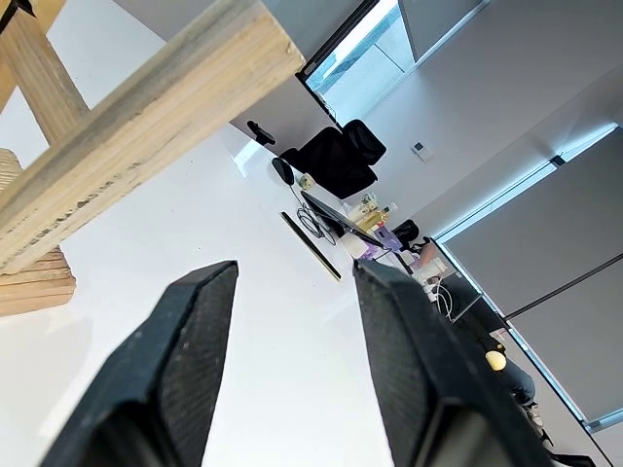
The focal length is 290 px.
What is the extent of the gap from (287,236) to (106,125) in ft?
1.54

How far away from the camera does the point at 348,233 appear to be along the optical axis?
874 millimetres

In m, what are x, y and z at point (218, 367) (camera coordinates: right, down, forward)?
(-0.024, 0.033, 0.082)

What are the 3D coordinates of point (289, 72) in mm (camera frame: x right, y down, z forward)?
(-6, -66, 109)

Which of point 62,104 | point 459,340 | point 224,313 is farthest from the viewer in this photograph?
point 62,104

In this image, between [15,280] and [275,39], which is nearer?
[275,39]

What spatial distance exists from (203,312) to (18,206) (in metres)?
0.12

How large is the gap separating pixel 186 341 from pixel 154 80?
0.09m

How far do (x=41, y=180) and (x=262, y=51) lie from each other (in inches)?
4.08

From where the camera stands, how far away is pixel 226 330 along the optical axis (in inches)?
3.59

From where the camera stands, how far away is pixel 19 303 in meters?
0.17

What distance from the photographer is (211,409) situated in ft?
0.25

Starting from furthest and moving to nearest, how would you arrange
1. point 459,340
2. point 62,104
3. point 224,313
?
point 62,104 → point 224,313 → point 459,340

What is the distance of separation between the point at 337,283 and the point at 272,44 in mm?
550

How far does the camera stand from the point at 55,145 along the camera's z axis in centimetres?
11.7

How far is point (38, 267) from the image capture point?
18.5cm

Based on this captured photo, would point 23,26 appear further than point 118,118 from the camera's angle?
Yes

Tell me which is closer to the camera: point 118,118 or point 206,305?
point 206,305

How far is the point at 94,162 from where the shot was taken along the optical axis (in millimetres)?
116

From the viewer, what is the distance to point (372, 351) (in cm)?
8.5

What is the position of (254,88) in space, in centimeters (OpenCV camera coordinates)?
(-1.9, -6.0, 10.9)

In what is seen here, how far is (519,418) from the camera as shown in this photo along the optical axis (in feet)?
0.16

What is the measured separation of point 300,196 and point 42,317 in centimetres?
69.8
